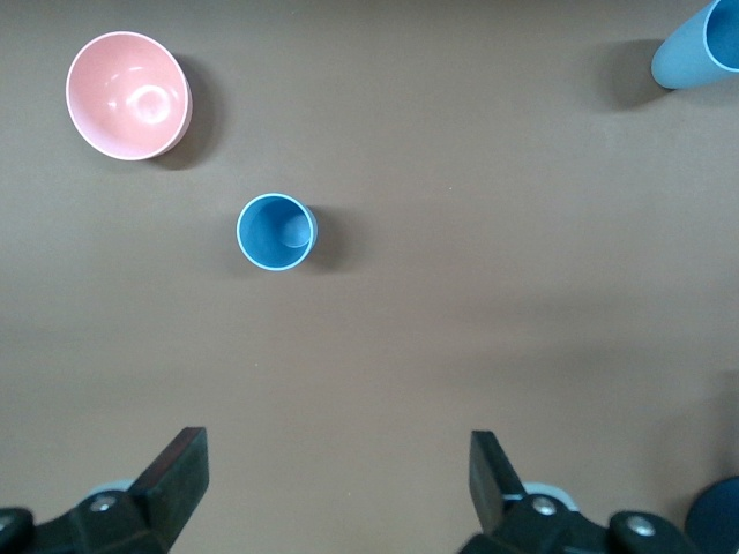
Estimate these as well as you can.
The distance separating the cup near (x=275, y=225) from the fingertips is 16.5 inches.
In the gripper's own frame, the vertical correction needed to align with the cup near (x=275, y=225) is 3.1 inches up.
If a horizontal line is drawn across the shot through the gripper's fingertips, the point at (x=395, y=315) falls above it.
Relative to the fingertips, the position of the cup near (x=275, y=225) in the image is higher.
